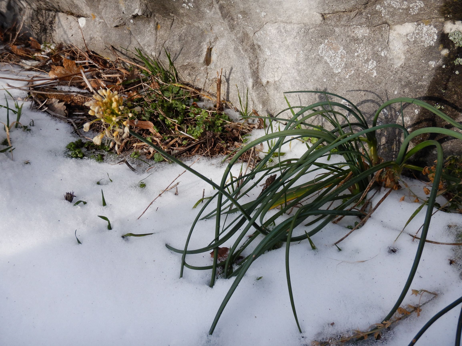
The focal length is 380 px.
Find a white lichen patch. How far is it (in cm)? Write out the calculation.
Position in the image: (333, 55)
Endpoints: (324, 42), (342, 68)
Size in the image = sqrt((342 - 324)^2 + (68 - 42)^2) = 32 px
Real size: about 3.3 cm
Depth = focal length * real size / size in the image = 380 * 3.3 / 32 = 39.2 cm
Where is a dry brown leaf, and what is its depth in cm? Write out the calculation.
Position in the image: (65, 70)
Endpoints: (48, 74), (81, 66)
Size in the image = sqrt((81 - 48)^2 + (74 - 66)^2) = 34 px
Real size: about 4.7 cm
Depth = focal length * real size / size in the image = 380 * 4.7 / 34 = 52.5 cm
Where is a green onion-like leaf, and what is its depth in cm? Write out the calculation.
Position in the image: (136, 235)
Endpoints: (122, 236), (153, 233)
Size in the image = sqrt((153 - 122)^2 + (236 - 233)^2) = 31 px
Real size: about 3.0 cm
Depth = focal length * real size / size in the image = 380 * 3.0 / 31 = 36.8 cm
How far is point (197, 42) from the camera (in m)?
0.48
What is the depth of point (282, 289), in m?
0.32
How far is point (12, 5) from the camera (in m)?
0.57
